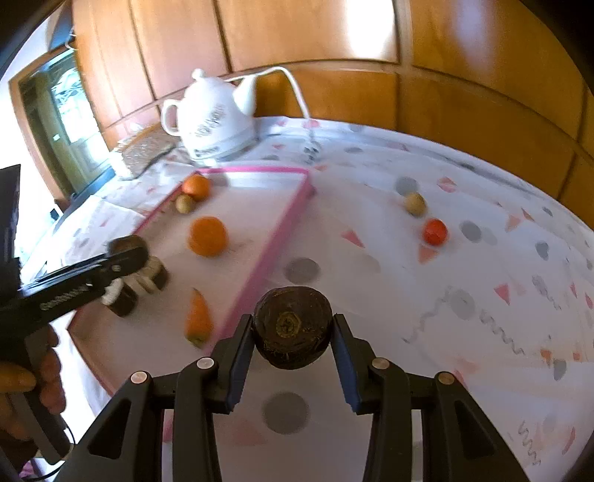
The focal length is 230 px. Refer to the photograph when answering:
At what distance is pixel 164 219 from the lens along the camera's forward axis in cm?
27.5

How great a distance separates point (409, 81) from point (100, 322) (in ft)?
1.855

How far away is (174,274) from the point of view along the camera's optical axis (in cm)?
21.5

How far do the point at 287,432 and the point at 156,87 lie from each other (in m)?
0.896

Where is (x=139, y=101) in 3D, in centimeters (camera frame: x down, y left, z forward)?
(-60.1, 58.2, 57.0)

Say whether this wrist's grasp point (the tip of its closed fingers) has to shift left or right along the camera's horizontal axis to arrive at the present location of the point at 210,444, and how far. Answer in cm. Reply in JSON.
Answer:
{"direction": "left", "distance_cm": 2.3}

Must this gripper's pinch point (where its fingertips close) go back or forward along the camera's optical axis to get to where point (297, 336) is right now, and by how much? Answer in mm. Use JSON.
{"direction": "back", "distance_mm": 27}

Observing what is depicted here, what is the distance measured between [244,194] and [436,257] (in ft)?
0.790

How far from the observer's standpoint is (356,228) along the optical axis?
0.742ft

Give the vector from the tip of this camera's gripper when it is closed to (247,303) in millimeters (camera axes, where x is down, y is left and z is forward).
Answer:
(-2, 35, 42)

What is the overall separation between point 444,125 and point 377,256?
30.8cm

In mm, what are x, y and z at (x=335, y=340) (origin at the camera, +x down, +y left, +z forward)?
(38, -21, 101)

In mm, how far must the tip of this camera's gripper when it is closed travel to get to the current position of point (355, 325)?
59

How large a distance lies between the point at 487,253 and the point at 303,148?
296 millimetres

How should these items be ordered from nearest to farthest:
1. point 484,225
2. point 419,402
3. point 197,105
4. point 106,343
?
point 419,402 < point 106,343 < point 484,225 < point 197,105

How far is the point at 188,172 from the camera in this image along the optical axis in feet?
1.215

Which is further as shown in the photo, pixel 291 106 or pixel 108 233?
pixel 291 106

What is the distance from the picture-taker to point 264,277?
193mm

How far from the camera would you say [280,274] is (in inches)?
7.87

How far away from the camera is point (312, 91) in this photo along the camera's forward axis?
360 millimetres

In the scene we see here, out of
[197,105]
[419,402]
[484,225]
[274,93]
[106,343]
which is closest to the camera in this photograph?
[419,402]

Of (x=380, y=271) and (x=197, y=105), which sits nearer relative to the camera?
(x=380, y=271)

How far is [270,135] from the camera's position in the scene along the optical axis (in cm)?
43.3

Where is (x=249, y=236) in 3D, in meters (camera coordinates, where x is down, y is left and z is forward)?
(-0.023, 0.044, 0.234)

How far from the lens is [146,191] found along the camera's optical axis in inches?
15.22

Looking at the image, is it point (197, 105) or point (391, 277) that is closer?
point (391, 277)

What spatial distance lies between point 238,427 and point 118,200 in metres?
0.520
